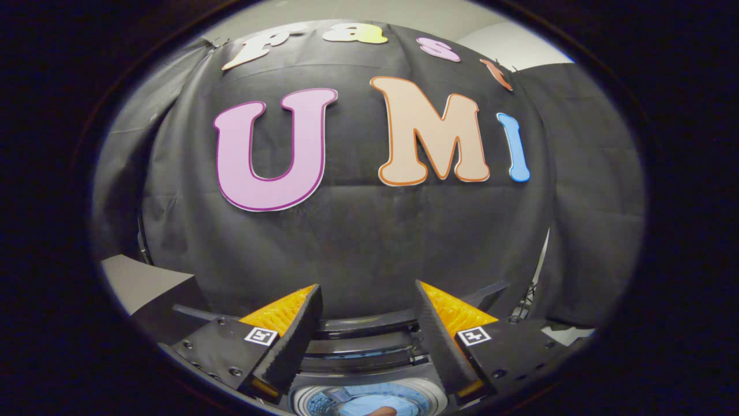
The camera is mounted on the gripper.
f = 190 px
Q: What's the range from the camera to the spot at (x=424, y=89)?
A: About 37.5 centimeters from the camera.
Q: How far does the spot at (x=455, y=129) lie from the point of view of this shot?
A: Somewhere near 39.3 centimeters.
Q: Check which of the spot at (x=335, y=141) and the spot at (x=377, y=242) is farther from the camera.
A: The spot at (x=377, y=242) is the farther one.
